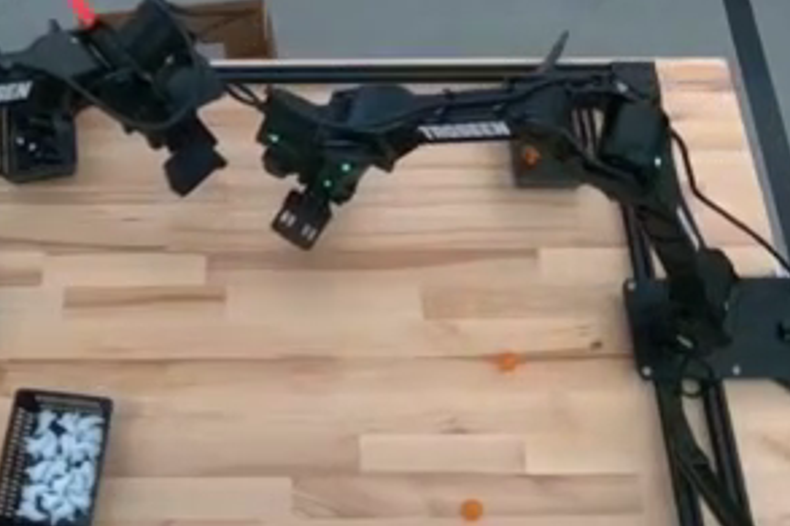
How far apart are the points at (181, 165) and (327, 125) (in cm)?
16.8
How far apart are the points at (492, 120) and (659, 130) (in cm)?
14.3
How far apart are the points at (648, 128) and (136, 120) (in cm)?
52.0
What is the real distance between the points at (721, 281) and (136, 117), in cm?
65.0
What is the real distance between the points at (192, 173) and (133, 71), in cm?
13.1
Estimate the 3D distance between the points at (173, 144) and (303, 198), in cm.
17.0
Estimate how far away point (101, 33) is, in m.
0.89
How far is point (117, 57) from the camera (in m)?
0.88
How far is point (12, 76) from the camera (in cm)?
78.7
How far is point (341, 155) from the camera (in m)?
0.88
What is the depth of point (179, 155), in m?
0.95
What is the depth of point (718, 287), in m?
0.90
